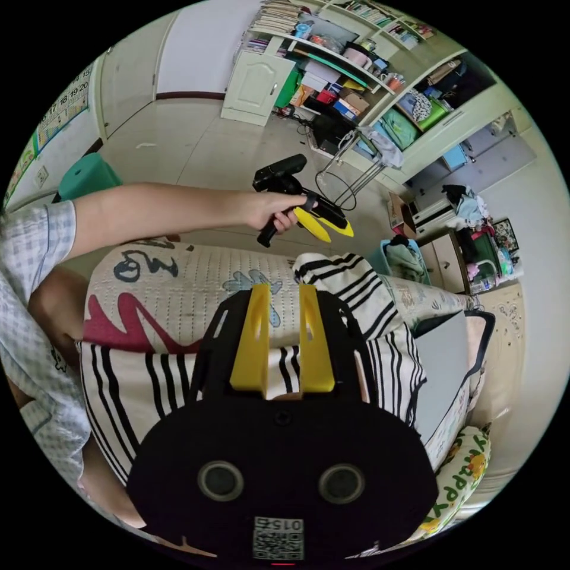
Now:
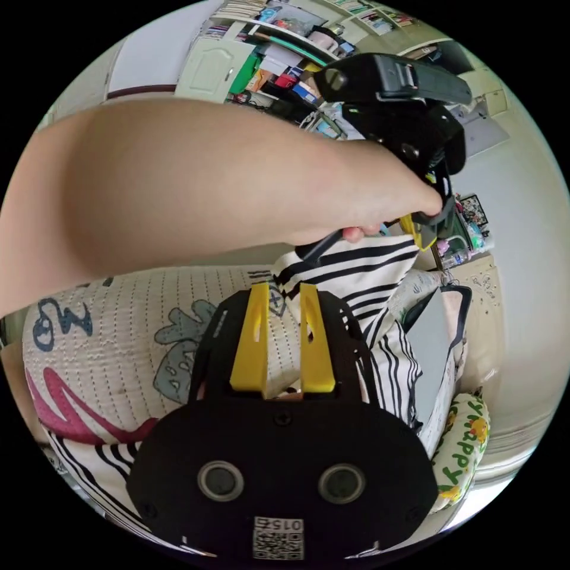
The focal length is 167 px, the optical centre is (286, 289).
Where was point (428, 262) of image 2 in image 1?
[456, 285]
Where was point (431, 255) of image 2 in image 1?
[460, 278]
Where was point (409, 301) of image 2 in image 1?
[425, 313]
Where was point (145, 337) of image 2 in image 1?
[216, 284]
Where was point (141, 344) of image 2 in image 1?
[213, 287]
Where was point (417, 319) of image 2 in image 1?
[429, 330]
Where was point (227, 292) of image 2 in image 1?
[273, 269]
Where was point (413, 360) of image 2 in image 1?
[418, 363]
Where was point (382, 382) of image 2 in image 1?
[383, 372]
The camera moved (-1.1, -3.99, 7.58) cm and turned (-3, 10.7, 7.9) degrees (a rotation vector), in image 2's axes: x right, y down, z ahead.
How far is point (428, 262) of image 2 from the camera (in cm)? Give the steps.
Same point in image 1: (456, 285)
Lens distortion: too large to triangulate
Depth ≈ 105.9 cm
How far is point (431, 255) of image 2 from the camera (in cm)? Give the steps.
Same point in image 1: (460, 278)
Lens distortion: too large to triangulate
Depth ≈ 106.8 cm
